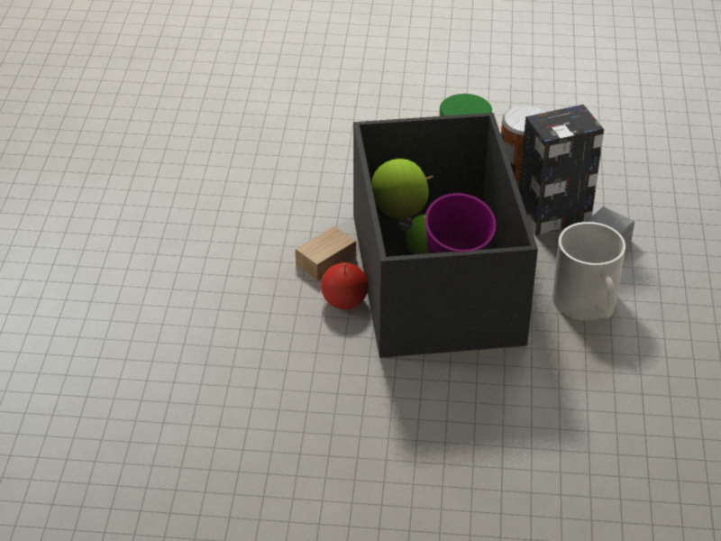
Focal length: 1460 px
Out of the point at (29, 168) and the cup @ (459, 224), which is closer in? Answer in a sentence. The cup @ (459, 224) is the nearer one.
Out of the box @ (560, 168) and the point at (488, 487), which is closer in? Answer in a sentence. The point at (488, 487) is the nearer one.
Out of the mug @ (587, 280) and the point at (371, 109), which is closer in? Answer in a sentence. The mug @ (587, 280) is the nearer one.
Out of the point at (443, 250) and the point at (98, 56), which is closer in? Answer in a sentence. The point at (443, 250) is the nearer one.
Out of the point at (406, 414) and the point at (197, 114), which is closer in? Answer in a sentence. The point at (406, 414) is the nearer one.
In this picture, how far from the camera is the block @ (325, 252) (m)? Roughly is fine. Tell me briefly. Depth: 2.0 m.
